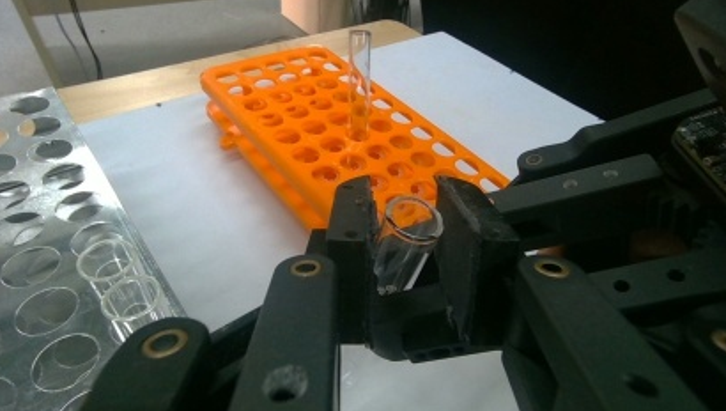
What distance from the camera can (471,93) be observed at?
0.439m

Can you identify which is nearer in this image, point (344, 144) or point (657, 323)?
point (657, 323)

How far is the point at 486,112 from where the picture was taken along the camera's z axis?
0.413m

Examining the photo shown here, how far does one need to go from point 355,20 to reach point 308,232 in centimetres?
167.2

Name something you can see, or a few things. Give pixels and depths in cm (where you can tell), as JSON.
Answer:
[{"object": "orange rack", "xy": [282, 124], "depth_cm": 27.2}, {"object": "clear glass tube", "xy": [406, 248]}]

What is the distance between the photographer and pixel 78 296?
0.468ft

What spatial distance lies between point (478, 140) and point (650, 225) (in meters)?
0.281

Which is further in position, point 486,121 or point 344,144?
point 486,121

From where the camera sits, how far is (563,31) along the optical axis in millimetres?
979

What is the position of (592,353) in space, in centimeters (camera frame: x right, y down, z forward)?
(3.1, 2.0, 5.1)

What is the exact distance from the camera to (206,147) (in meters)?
0.316

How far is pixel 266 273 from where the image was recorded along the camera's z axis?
0.244m

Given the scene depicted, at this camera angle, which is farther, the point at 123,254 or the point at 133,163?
the point at 133,163

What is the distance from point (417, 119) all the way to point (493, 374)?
0.186m

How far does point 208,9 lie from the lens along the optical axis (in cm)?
213.5

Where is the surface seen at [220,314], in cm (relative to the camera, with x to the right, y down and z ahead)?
(-8.2, 6.3, 22.1)

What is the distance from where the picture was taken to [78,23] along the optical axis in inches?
45.58

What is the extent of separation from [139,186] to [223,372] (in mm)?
260
